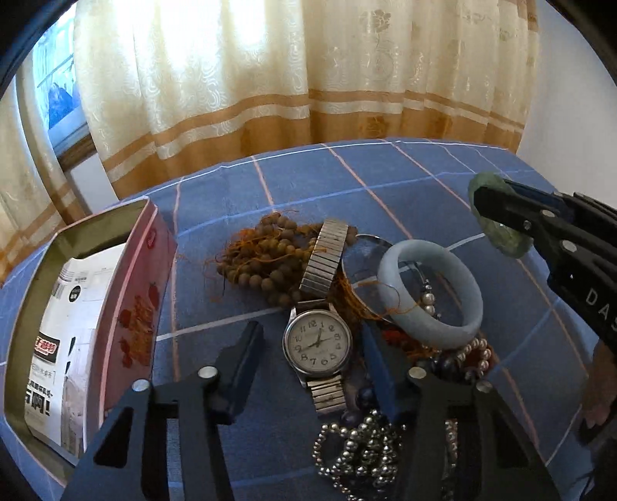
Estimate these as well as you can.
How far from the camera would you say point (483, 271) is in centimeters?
14.7 centimetres
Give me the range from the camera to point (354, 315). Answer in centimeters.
12.2 centimetres
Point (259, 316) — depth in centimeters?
13.4 centimetres
